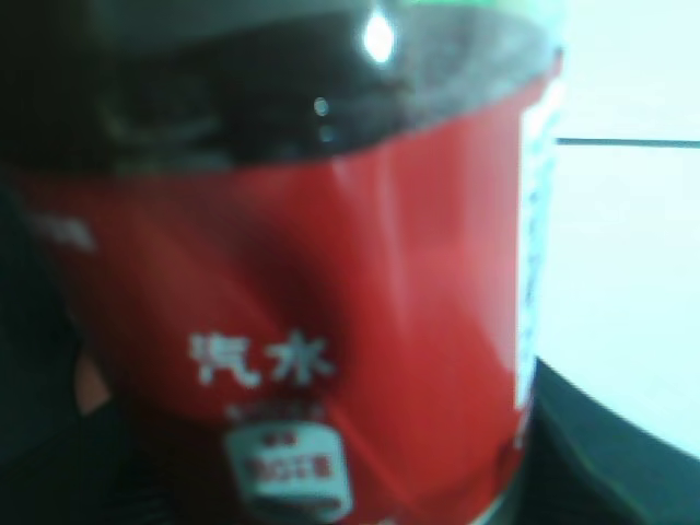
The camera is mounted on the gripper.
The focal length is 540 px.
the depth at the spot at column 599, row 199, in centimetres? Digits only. 33
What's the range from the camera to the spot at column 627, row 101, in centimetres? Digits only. 31
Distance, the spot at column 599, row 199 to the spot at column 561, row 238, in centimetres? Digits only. 3
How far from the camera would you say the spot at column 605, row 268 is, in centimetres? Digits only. 34
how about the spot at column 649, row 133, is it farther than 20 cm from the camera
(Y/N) Y.
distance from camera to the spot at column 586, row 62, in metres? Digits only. 0.31
